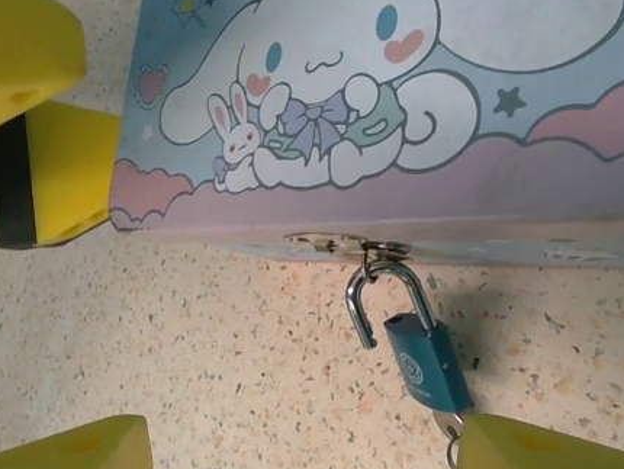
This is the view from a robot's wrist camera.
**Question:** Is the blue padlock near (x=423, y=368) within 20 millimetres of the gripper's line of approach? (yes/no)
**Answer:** no

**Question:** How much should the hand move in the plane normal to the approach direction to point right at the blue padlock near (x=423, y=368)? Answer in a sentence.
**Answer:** Move 34 millimetres to the right and 32 millimetres down.

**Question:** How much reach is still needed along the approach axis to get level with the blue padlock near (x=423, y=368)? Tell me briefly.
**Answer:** Close to 58 millimetres.

